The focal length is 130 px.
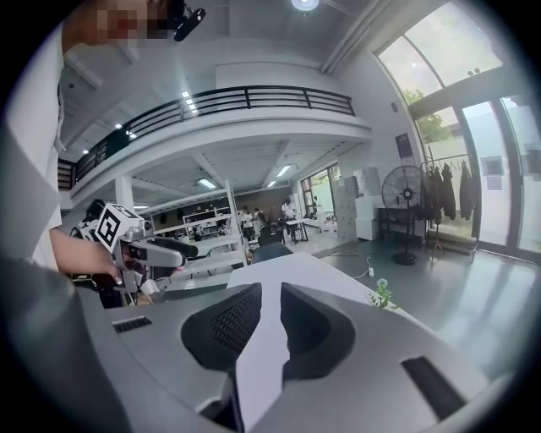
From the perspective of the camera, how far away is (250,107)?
6.440 ft

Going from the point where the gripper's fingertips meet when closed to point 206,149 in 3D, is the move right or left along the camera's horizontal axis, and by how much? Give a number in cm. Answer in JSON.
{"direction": "left", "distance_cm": 109.4}

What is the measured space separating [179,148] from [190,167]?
54.60 inches

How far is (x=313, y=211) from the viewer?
532.6 centimetres

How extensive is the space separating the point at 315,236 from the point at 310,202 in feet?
4.894

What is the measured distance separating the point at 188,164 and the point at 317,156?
407.8cm

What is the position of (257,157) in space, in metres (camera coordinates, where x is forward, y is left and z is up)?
(3.441, 0.357, 1.812)

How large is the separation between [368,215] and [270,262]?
9.198 feet

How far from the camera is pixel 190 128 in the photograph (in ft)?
5.224

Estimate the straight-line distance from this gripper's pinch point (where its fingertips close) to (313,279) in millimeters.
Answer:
694

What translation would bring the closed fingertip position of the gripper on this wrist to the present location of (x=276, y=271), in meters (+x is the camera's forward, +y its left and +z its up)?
(0.763, -0.058, -0.308)

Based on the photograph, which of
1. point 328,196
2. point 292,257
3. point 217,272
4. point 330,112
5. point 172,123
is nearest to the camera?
point 292,257

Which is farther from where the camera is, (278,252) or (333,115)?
(333,115)

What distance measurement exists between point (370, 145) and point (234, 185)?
15.015 feet

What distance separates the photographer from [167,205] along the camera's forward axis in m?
1.842

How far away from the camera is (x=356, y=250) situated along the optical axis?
7.799ft

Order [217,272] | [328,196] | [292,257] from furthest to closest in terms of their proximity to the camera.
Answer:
[328,196] → [217,272] → [292,257]

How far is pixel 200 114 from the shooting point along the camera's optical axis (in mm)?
1847

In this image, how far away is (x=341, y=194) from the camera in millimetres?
3385

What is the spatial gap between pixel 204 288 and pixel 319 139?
376.4 centimetres

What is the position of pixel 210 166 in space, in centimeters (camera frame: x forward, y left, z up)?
(307.3, 157.3, 145.2)

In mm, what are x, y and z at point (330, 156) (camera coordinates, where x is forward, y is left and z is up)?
(3763, -2056, 2165)

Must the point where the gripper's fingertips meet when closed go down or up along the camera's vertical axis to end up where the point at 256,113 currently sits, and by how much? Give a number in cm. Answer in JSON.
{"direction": "up", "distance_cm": 186.2}

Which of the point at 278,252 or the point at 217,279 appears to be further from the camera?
the point at 217,279

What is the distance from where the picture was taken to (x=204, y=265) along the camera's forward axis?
2.253 metres

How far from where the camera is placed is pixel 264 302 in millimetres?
571

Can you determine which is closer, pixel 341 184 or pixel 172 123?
pixel 172 123
